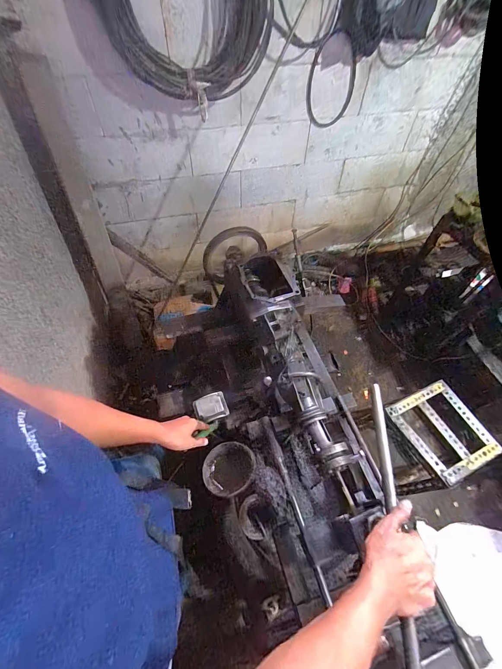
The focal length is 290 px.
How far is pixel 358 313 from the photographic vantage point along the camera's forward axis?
1.825 m

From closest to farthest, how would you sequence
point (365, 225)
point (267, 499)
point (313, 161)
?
point (267, 499)
point (313, 161)
point (365, 225)

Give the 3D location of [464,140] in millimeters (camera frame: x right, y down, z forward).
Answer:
(1166, -1060, 1572)

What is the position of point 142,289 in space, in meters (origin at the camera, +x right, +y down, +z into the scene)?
(-0.708, -0.295, 1.885)

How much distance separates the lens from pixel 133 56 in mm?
1018

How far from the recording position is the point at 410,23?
113.3 cm

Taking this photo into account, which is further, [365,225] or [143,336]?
[365,225]

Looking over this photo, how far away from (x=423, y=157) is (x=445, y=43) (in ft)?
1.629

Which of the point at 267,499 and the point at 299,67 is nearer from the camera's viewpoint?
the point at 267,499

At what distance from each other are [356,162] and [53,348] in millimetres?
1710

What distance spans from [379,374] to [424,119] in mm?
1345

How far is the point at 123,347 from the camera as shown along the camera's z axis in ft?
5.132

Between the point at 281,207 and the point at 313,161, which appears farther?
the point at 281,207

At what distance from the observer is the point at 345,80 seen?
124.4 centimetres

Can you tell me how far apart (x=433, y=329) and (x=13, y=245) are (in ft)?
6.244

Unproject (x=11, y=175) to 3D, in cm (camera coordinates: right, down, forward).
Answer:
(-83.3, -55.4, 100.1)

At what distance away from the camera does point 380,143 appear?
1522 millimetres

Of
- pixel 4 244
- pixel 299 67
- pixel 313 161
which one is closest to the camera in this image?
pixel 4 244

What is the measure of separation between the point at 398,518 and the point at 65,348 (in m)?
1.210

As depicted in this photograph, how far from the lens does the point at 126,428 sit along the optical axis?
0.481 metres

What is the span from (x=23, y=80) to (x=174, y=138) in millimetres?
530

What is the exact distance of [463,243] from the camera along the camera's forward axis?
1260 mm

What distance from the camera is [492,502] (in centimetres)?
121.0
